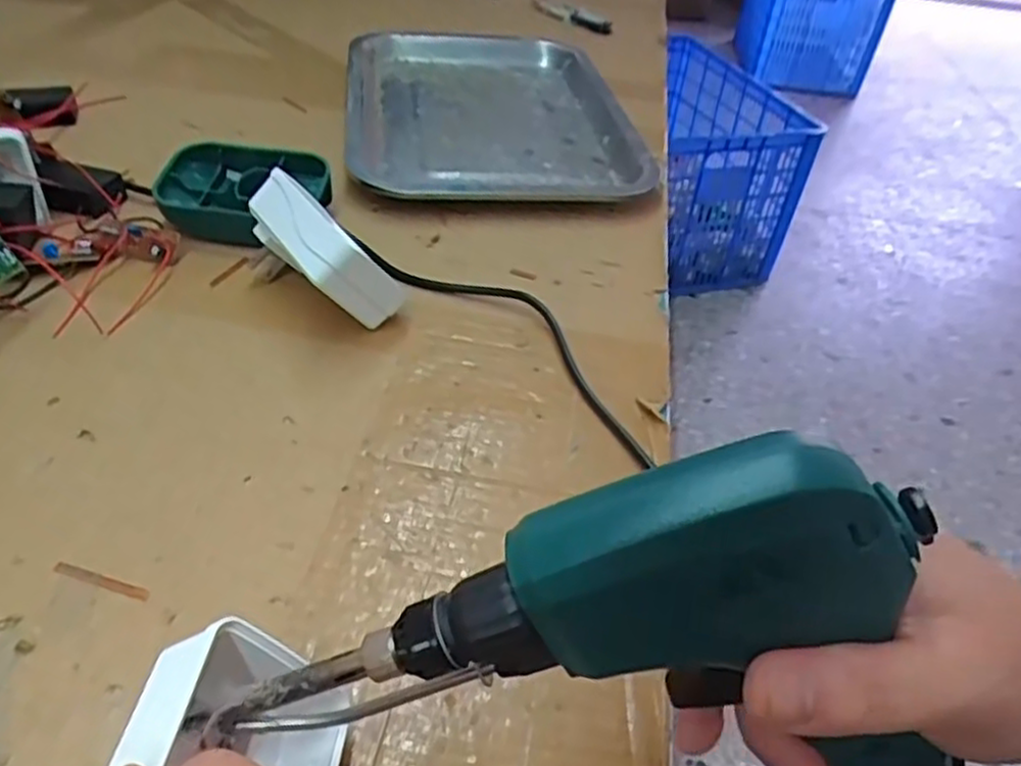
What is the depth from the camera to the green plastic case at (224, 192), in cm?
43.2
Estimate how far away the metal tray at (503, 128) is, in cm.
57.8
